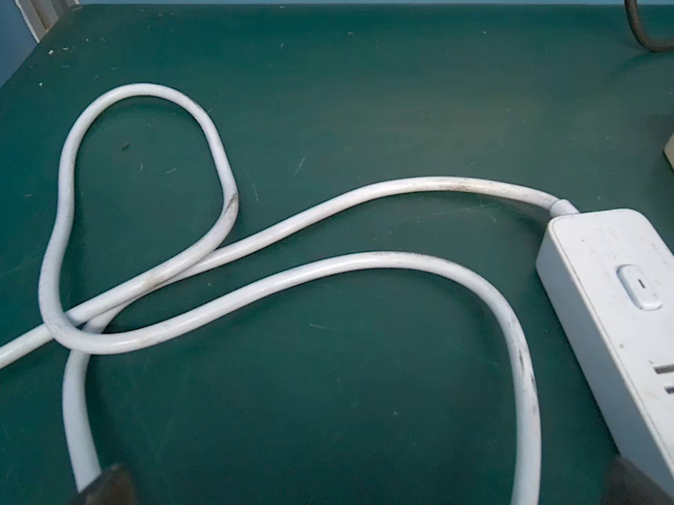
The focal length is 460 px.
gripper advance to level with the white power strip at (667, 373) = 0.05 meters.
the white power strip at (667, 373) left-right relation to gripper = Right.
